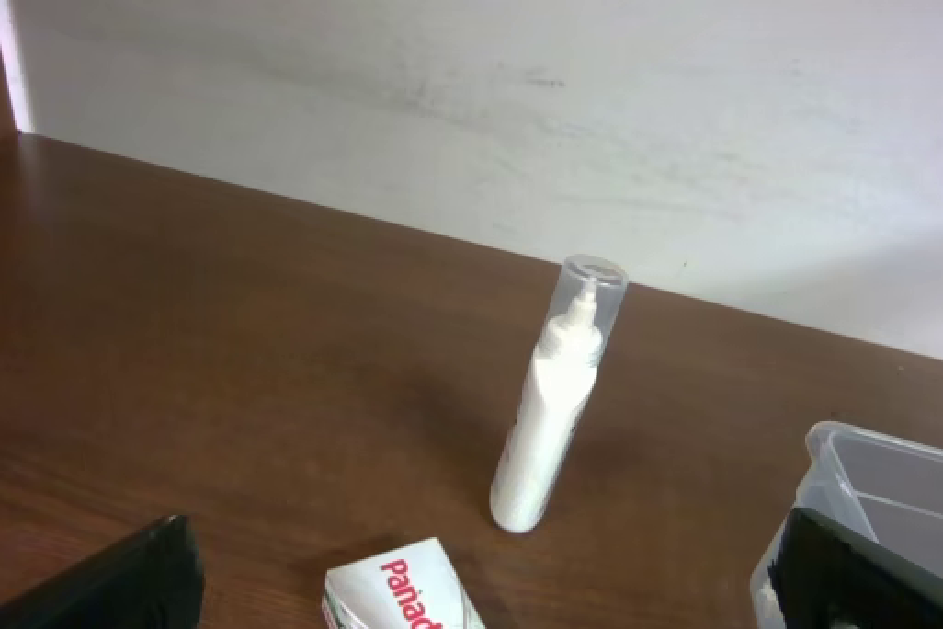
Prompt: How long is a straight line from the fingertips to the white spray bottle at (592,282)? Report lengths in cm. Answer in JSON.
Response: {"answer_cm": 17.5}

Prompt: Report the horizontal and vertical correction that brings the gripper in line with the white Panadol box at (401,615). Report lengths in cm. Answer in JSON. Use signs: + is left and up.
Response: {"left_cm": 3.5, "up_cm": -12.5}

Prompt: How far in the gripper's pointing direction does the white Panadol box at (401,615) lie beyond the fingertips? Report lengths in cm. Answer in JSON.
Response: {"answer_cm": 8.6}

